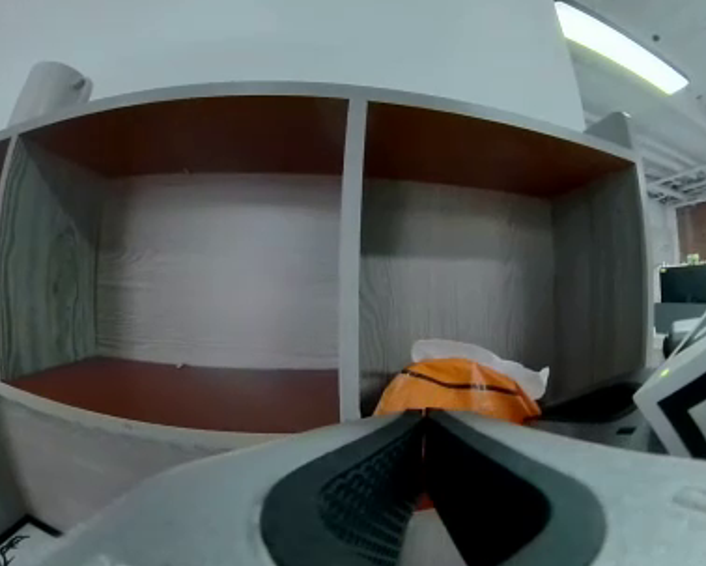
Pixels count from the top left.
(1) How much farther away does pixel column 243, row 443 sit than pixel column 514, row 436 in cm? Round it.
Solution: 8
(2) Which is nearer to us in this shot, pixel column 686, row 314 or pixel column 325, row 114?
Solution: pixel column 325, row 114
(3) What's the distance to pixel column 471, row 314 from the camera position in cm? Round it.
Solution: 29
